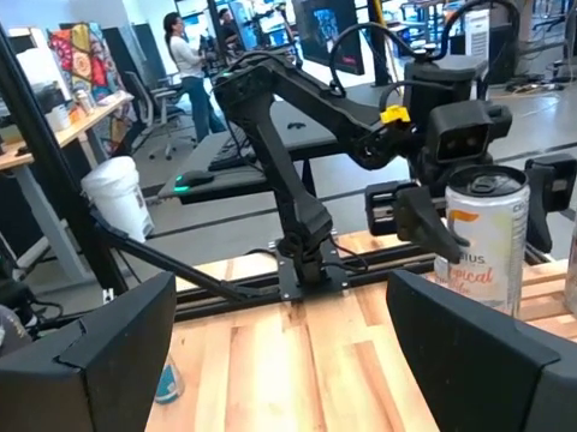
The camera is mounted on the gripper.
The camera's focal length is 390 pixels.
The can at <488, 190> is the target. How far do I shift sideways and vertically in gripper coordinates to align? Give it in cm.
Move the gripper 18.6 centimeters to the right and 3.3 centimeters down.
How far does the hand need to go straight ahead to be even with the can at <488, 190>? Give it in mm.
That'd be 208 millimeters.
